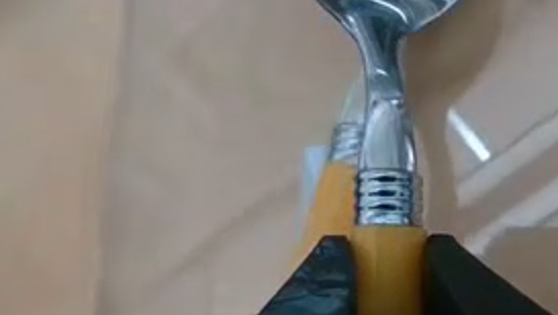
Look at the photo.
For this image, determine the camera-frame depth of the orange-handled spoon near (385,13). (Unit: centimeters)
10.0 cm
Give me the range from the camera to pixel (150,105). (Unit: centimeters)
17.0 cm
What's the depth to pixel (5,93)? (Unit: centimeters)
19.1 cm
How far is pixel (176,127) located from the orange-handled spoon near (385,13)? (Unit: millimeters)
79 mm
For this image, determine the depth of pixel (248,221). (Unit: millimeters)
153 mm
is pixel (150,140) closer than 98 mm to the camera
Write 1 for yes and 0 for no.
0
